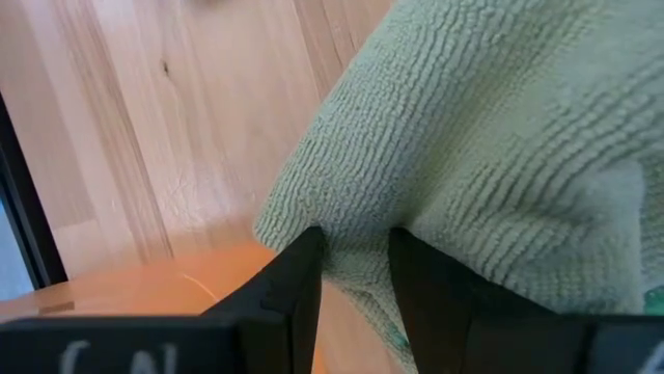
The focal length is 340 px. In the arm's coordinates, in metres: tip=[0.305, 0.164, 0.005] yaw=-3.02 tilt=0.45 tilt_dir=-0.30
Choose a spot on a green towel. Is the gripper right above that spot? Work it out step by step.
Green towel: pixel (353, 224)
Where the gripper would land: (364, 245)
Offset right in the image ~ -0.002 m
Offset up in the image ~ 0.008 m
Image right, in the arm's axes = (cos(yaw), sin(yaw)) = (cos(-3.02), sin(-3.02)) = (-0.993, -0.121)
Image up, in the arm's axes = (-sin(yaw), cos(yaw)) = (0.121, -0.993)
Move = offset right * image right + offset up * image up = -0.002 * (-0.993, -0.121) + 0.008 * (0.121, -0.993) = (0.003, -0.008) m
Goal = tip + move = (0.305, 0.164) + (0.003, -0.008) = (0.308, 0.156) m
Distance to move = sqrt(0.003**2 + (-0.008)**2) = 0.009 m
Lined up (within 0.02 m)? 0.009 < 0.02, so yes
